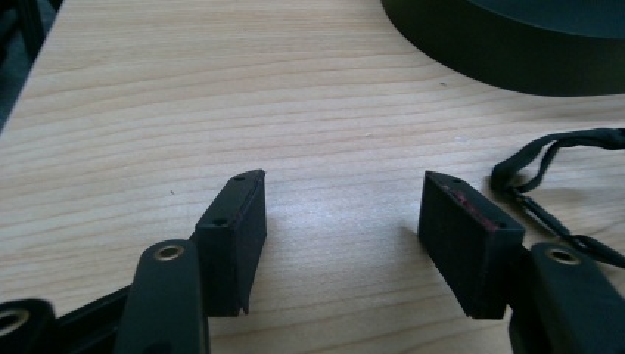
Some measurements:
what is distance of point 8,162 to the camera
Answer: 12.0 centimeters.
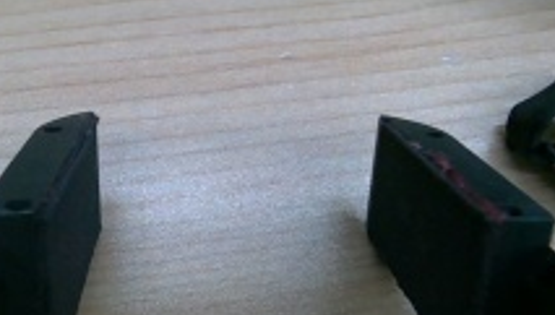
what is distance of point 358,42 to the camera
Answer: 13.6 centimeters.
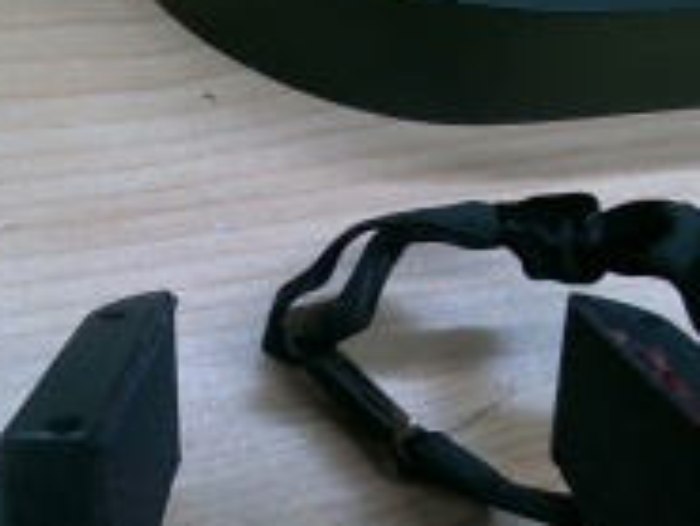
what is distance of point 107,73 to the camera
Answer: 16.0 centimeters.
